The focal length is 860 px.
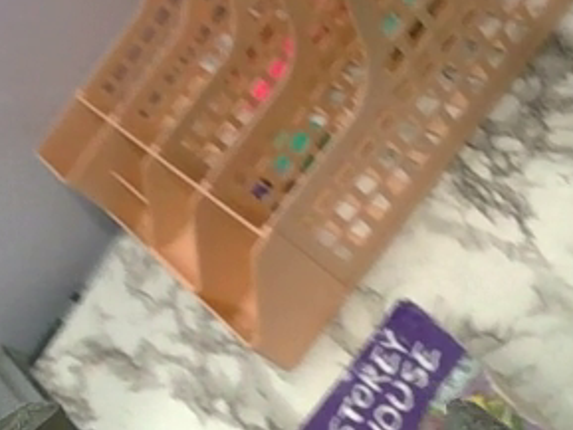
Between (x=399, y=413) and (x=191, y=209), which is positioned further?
(x=191, y=209)

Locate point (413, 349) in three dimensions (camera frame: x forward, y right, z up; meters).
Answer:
(0.457, 0.068, -0.073)

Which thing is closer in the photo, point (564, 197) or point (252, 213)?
point (564, 197)

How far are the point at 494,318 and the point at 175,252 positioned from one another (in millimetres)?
252

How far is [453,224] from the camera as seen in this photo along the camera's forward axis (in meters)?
0.549

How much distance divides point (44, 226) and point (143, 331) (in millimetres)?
170

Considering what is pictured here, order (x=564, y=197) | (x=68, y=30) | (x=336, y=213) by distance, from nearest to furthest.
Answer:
(x=564, y=197) → (x=336, y=213) → (x=68, y=30)

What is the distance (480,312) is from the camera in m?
0.503

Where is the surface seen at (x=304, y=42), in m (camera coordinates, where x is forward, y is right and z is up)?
(0.577, 0.012, 0.111)

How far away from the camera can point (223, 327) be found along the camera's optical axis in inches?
24.88

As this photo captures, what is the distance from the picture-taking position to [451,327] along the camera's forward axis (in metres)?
0.508

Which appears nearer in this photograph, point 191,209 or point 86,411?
point 191,209

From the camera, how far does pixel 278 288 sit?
0.533 m

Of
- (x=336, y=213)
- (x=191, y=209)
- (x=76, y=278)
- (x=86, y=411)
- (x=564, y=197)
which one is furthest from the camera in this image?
(x=76, y=278)

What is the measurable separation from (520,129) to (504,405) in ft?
0.692

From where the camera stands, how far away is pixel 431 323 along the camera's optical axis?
0.456 m

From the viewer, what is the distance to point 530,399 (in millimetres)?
454

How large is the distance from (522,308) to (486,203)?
0.082 meters

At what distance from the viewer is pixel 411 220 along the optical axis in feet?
1.872

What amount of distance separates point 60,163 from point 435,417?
1.420 ft

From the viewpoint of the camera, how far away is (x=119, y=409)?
65.9 cm

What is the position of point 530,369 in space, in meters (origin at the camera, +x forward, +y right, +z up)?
(0.463, 0.133, -0.085)

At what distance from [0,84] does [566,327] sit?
1.652 ft
